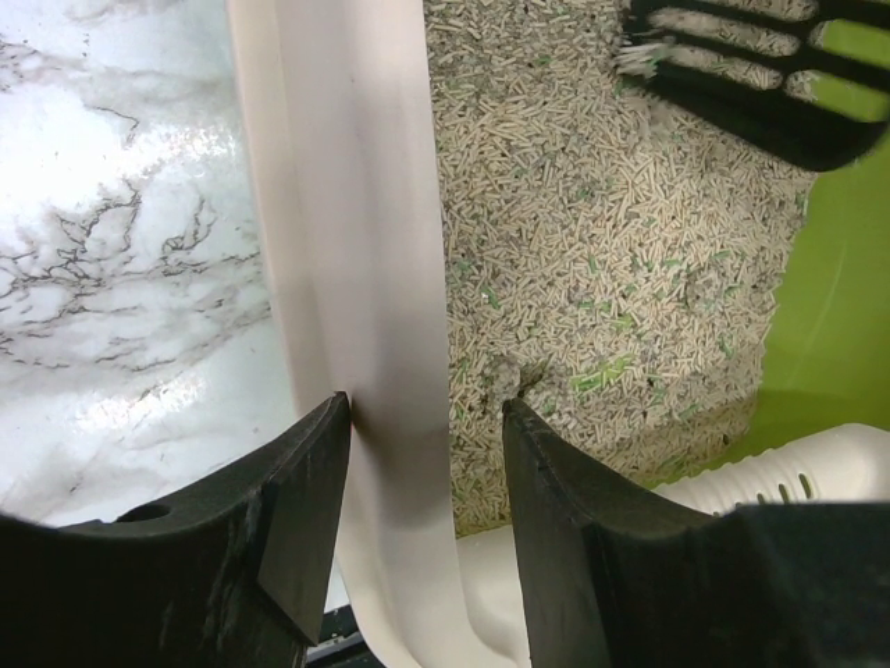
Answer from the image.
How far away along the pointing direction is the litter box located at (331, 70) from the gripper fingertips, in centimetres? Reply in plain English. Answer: The forward distance from the fingertips along the approach axis to the litter box located at (331, 70) is 3.7 centimetres.
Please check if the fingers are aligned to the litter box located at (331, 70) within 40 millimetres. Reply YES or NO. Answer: NO
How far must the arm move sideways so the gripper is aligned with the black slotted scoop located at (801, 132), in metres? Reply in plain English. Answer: The horizontal offset in the image from the tool tip to the black slotted scoop located at (801, 132) is 0.123 metres right.
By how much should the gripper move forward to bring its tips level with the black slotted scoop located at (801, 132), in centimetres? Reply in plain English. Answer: The approach-axis offset between the TCP and the black slotted scoop located at (801, 132) is 8.5 centimetres.
